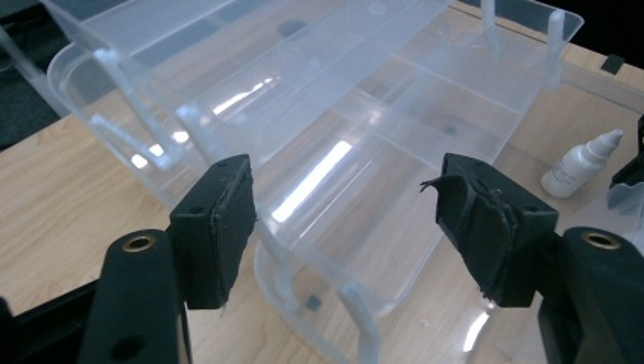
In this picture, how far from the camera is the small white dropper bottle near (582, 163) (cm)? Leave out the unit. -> 29.7
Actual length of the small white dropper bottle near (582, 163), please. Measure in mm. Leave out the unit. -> 86
